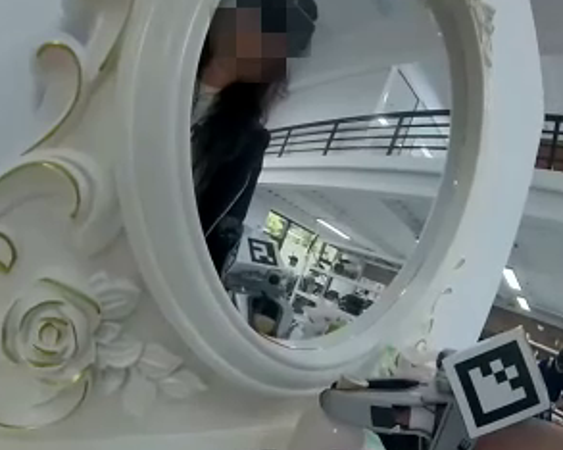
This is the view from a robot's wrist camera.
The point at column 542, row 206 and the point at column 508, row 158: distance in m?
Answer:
2.416
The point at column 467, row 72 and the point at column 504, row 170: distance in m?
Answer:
0.276
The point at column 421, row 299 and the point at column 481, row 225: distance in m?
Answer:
0.248
